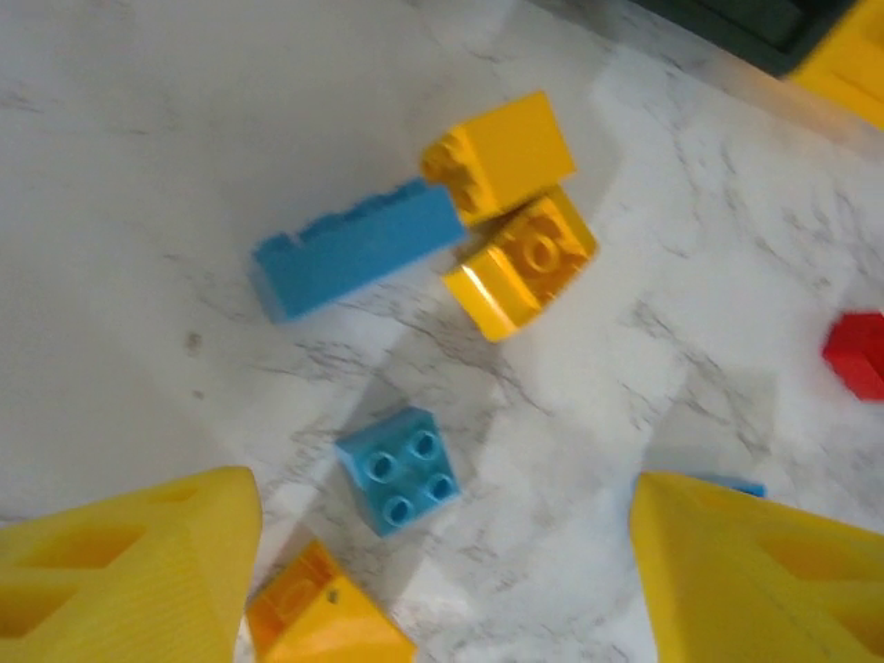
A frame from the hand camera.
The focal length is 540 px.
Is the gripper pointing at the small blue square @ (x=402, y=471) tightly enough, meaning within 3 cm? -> nope
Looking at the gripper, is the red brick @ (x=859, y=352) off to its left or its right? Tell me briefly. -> right
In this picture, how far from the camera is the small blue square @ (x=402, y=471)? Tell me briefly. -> The small blue square @ (x=402, y=471) sits about 17.6 cm away.
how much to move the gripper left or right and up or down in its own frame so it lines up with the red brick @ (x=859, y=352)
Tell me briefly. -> Move 22.5 cm right and 8.3 cm down.
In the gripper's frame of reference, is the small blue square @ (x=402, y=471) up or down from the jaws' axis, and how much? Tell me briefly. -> It's 5.5 cm down in the gripper's frame.
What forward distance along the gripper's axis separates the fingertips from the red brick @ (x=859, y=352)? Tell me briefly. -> The red brick @ (x=859, y=352) is 18.4 cm ahead.
